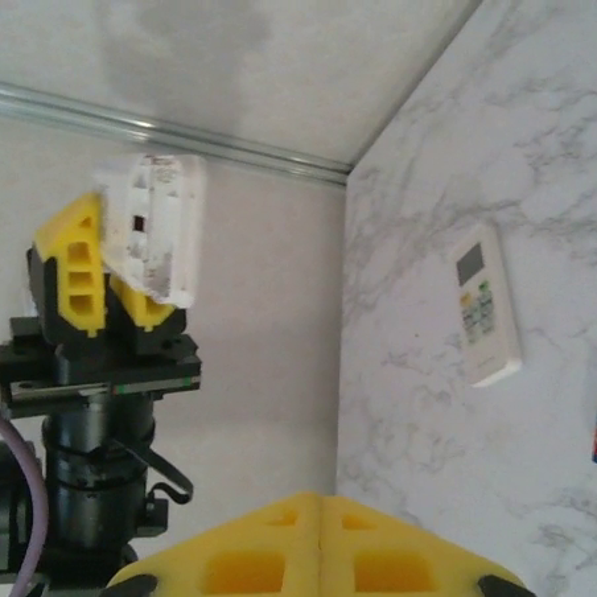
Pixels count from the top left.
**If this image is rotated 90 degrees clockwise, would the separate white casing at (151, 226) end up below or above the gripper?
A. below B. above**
B. above

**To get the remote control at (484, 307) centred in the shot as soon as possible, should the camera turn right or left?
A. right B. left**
A. right

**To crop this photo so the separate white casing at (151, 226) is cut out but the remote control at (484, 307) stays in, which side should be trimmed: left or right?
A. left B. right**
A. left

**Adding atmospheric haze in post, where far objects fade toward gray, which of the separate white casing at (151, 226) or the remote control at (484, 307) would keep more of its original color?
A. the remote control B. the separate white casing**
B. the separate white casing

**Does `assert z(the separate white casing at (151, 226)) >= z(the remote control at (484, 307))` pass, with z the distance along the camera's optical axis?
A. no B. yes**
A. no

